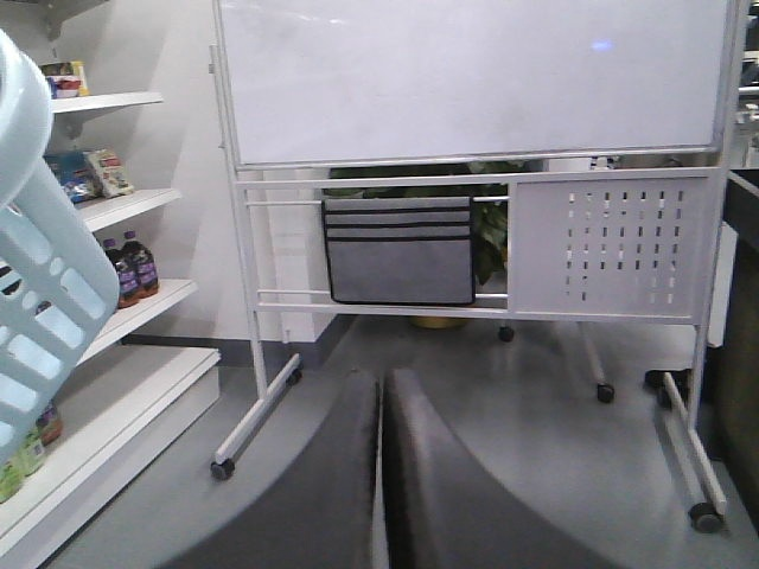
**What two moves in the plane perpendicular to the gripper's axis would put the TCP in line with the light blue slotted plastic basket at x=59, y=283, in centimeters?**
The alignment correction needed for the light blue slotted plastic basket at x=59, y=283 in the tool frame is 13.0cm left and 2.1cm down.

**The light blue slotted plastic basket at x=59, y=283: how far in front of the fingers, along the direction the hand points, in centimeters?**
I'd say 12.4cm.

